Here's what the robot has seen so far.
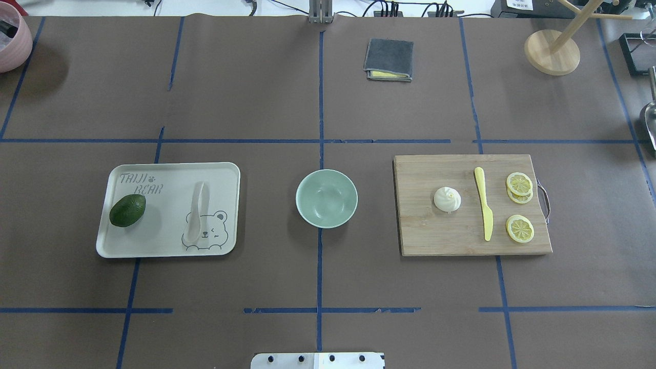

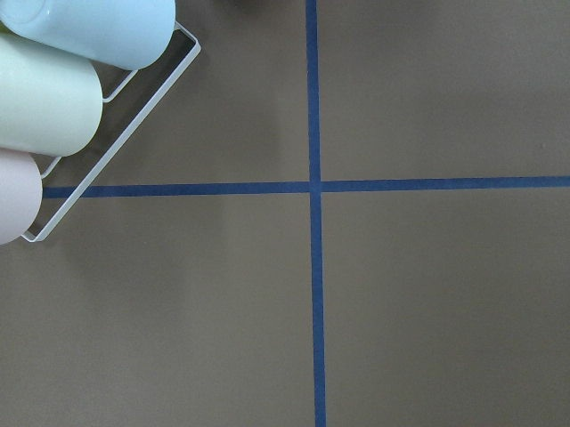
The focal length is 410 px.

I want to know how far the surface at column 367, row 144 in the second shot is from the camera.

About 37.0 cm.

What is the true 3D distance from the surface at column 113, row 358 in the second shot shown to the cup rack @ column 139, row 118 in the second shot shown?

Around 21.4 cm, point to point.

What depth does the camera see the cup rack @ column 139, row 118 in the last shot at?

Its depth is about 36.2 cm.

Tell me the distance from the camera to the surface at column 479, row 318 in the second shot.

37.4 cm, roughly.

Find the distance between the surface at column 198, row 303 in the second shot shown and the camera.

Its depth is about 37.0 cm.

